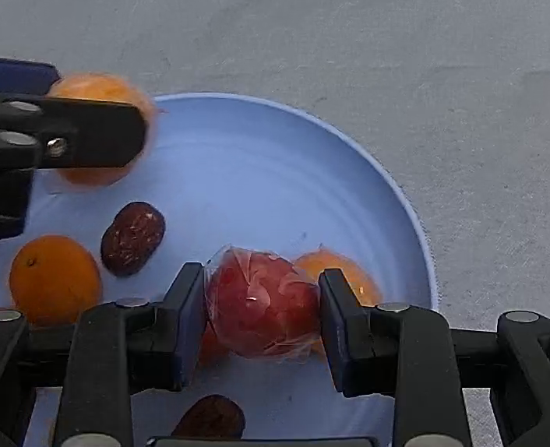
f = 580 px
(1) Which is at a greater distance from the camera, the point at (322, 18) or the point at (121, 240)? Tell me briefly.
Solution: The point at (322, 18) is farther.
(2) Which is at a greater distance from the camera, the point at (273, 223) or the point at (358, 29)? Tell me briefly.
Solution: The point at (358, 29) is farther.
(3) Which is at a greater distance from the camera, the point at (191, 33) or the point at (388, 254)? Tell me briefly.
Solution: The point at (191, 33) is farther.
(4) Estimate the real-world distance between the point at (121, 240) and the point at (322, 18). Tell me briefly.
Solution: Just about 17.6 cm.
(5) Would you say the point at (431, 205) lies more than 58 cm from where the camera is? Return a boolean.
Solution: false
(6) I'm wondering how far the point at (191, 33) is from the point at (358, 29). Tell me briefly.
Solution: Roughly 9.8 cm in a straight line.
